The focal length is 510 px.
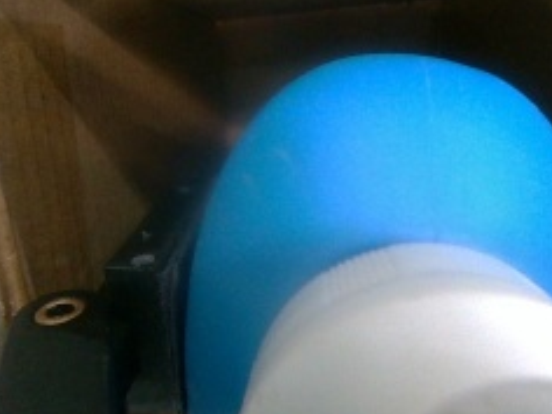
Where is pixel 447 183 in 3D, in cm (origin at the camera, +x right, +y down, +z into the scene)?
(2.4, -0.3, 6.9)

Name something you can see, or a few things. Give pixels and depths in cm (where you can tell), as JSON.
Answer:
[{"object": "blue bottle", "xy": [398, 167], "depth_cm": 6.9}, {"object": "white cap", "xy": [447, 363]}]

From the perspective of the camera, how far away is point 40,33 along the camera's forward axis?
7.8cm

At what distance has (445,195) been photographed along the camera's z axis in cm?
6.9

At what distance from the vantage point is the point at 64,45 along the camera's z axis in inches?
3.31

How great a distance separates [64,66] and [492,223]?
7.1cm

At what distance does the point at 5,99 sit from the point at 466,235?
65 millimetres

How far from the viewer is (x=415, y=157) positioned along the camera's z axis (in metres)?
0.069

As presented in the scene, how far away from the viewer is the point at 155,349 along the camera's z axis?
0.252 feet

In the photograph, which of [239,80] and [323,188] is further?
[239,80]

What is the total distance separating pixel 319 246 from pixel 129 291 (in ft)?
0.093

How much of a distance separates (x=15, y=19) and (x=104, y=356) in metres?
0.048

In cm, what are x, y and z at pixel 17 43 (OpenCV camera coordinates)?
(-3.6, -2.3, 7.3)

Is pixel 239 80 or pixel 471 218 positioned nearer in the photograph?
pixel 471 218

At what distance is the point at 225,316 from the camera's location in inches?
2.94

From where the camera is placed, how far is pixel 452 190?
0.069 meters

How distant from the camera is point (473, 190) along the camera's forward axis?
0.069 m
